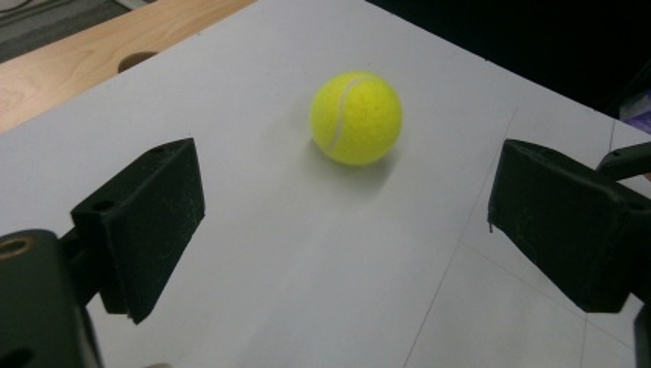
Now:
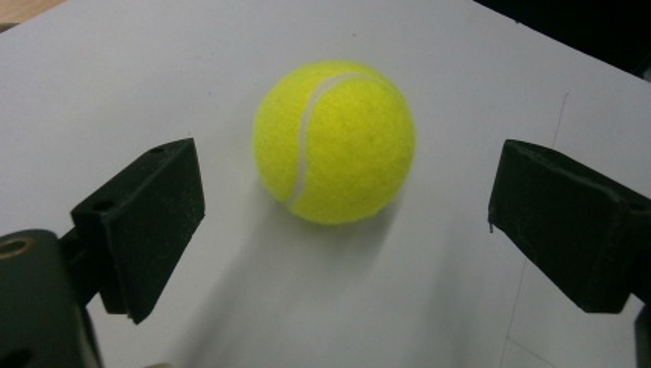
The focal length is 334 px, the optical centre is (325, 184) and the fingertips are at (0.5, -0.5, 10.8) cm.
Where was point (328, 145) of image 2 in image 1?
[354, 110]
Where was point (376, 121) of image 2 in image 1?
[380, 100]
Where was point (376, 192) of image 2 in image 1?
[379, 140]
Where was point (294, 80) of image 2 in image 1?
[336, 79]
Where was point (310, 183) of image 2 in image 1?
[344, 131]
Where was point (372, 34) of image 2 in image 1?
[381, 65]
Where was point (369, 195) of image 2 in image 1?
[375, 142]
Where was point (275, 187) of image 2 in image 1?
[323, 137]
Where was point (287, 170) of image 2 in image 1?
[331, 125]
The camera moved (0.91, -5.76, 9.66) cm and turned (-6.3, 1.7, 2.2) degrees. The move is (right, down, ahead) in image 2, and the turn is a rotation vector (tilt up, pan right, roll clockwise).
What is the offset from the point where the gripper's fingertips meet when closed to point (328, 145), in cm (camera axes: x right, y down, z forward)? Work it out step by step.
In image 1: (354, 110)
Lens distortion: small
Corrected for the turn = (354, 110) rotated by (6.3, -1.7, -2.2) degrees = (341, 70)
Shift in y = 70 - 145 = -75 px
Pixels from centre = 70 - 184 = -114 px
Depth = (focal length * move down - pixels from centre * move ahead) / shift = (334 * (-5.76) - (-114) * 9.66) / (-75) = (-1923.84 - (-1101.24)) / (-75) = -822.6 / (-75) = 11.0 cm
Right of the camera = (x - centre x) * depth / focal length = (328 - 325) * 11.0 / 334 = 0.1 cm
Down from the camera = (y - centre y) * depth / focal length = (145 - 184) * 11.0 / 334 = -1.3 cm
From the fingertips = (right, down, depth) - fingertips = (0.1, -1.3, 11.0) - (0.5, -0.5, 10.8) = (-0.4, -0.8, 0.2) cm
Would the fingertips close on that exact spot? yes
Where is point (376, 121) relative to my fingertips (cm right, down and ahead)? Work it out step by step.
In image 1: (380, 100)
Lens distortion: small
Corrected for the turn = (380, 100) rotated by (6.3, -1.7, -2.2) degrees = (368, 58)
Shift in y = 58 - 121 = -63 px
Pixels from centre = 58 - 184 = -126 px
Depth = (focal length * move down - pixels from centre * move ahead) / shift = (334 * (-5.76) - (-126) * 9.66) / (-63) = (-1923.84 - (-1217.16)) / (-63) = -706.68 / (-63) = 11.2 cm
Right of the camera = (x - centre x) * depth / focal length = (376 - 325) * 11.2 / 334 = 1.7 cm
Down from the camera = (y - centre y) * depth / focal length = (121 - 184) * 11.2 / 334 = -2.1 cm
From the fingertips = (right, down, depth) - fingertips = (1.7, -2.1, 11.2) - (0.5, -0.5, 10.8) = (1.2, -1.6, 0.4) cm
Would the fingertips close on that exact spot? maybe
